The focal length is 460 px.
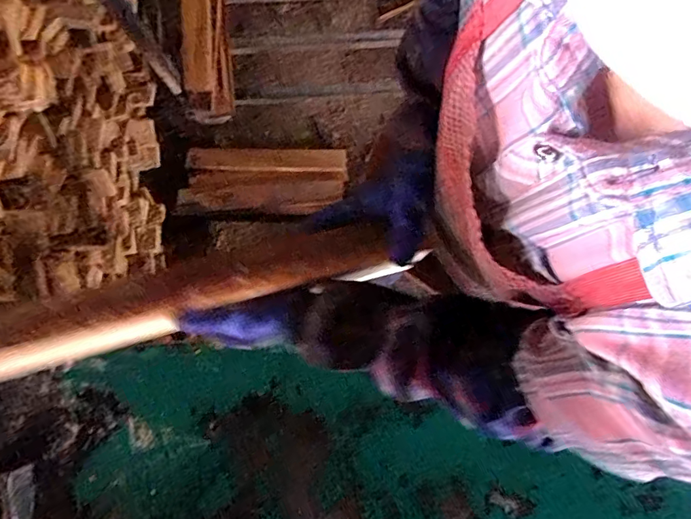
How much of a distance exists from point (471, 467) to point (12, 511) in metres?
0.591

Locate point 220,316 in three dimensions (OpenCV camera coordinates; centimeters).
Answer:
(-11.5, 5.2, 42.5)

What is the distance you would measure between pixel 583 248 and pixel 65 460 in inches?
26.14

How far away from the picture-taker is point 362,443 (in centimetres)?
60.8

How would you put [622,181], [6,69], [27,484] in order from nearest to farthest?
[622,181], [27,484], [6,69]

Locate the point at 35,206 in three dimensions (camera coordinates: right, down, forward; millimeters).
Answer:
(-537, -92, 797)

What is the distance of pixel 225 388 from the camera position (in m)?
0.609

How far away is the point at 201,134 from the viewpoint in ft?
4.897

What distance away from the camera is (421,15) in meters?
0.442

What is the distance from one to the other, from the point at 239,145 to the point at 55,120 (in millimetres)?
625

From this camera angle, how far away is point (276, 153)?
1537 mm

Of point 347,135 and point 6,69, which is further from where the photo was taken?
point 347,135

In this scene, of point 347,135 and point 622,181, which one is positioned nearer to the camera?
point 622,181

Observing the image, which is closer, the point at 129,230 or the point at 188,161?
the point at 129,230

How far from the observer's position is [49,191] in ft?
2.696

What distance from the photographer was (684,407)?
19.8 cm

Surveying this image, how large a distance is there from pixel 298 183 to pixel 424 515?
1.118m

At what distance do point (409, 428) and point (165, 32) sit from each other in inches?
57.06

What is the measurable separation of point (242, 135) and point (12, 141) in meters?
0.813

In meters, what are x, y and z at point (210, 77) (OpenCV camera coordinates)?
(-0.382, -0.513, 1.300)

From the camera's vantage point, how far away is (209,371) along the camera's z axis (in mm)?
612

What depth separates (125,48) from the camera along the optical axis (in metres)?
1.217

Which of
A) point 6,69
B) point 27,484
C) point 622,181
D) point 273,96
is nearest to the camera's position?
point 622,181
